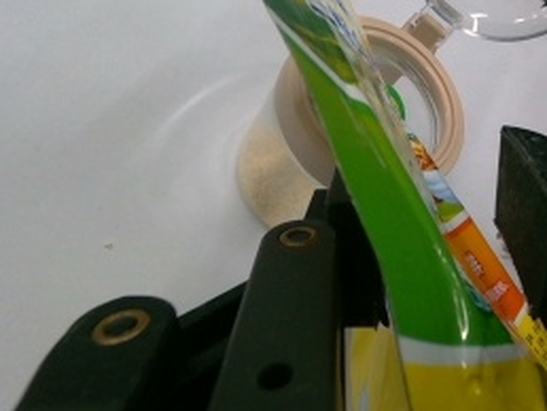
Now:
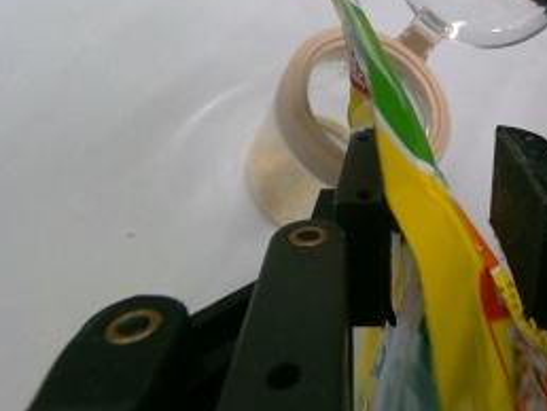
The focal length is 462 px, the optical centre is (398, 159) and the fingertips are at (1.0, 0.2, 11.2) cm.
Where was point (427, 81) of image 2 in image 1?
[438, 76]
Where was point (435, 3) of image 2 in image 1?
out of view
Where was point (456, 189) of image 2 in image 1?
[458, 188]
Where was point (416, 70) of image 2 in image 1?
[427, 64]
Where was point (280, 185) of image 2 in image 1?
[275, 186]
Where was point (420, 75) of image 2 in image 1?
[432, 69]
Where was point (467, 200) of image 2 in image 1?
[469, 199]
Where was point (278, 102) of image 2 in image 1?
[277, 95]
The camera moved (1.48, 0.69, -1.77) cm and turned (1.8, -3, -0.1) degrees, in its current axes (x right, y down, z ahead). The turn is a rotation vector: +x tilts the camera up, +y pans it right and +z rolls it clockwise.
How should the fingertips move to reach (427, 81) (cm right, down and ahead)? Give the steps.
In image 1: (438, 76)
Lens distortion: small
Without the rotation = (438, 76) rotated by (-1.8, 3, 0.1) degrees = (462, 91)
Shift in x = 462 − 427 = 35 px
Pixels from centre = 462 − 398 = 64 px
Depth = (focal length × move right − pixels from centre × move ahead) ÷ shift = (462 × 1.48 − 64 × (-1.77)) ÷ 35 = (683.76 − (-113.28)) ÷ 35 = 797.04 ÷ 35 = 22.8 cm
Right of the camera = (x − centre x) × depth ÷ focal length = (427 − 398) × 22.8 ÷ 462 = 1.4 cm
Down from the camera = (y − centre y) × depth ÷ focal length = (81 − 159) × 22.8 ÷ 462 = -3.8 cm
From the fingertips = (right, down, depth) − fingertips = (1.4, -3.8, 22.8) − (1.0, 0.2, 11.2) = (0.4, -4.0, 11.6) cm
Between the fingers? no
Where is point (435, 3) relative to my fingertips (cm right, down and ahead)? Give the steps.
In image 1: out of view, so can't triangulate
Depth by eye ≈ 21.5 cm
Right of the camera = (x − centre x) × depth ÷ focal length = (435 − 398) × 21.5 ÷ 462 = 1.7 cm
Down from the camera = (y − centre y) × depth ÷ focal length = (3 − 159) × 21.5 ÷ 462 = -7.3 cm
From the fingertips = (right, down, depth) − fingertips = (1.7, -7.3, 21.5) − (1.0, 0.2, 11.2) = (0.7, -7.5, 10.3) cm
Between the fingers? no
